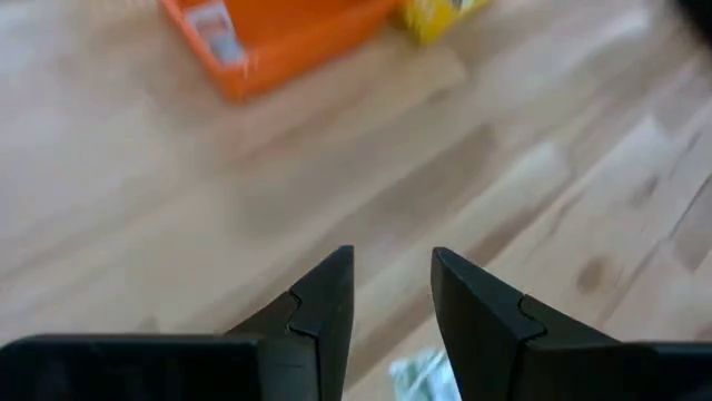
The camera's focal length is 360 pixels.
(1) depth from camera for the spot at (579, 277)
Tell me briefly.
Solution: Depth: 11 inches.
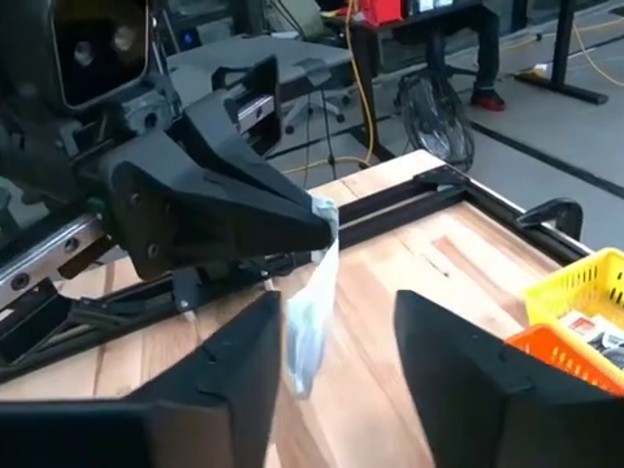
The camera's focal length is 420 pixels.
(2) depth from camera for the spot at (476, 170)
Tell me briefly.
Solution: Depth: 87 inches.
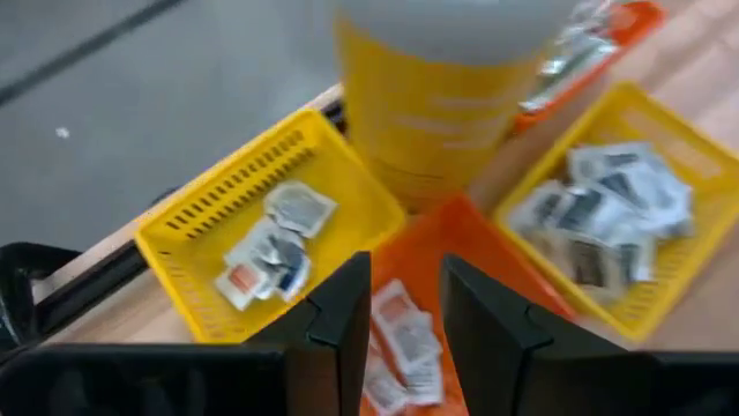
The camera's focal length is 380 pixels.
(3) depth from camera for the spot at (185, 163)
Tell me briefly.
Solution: Depth: 51 inches.
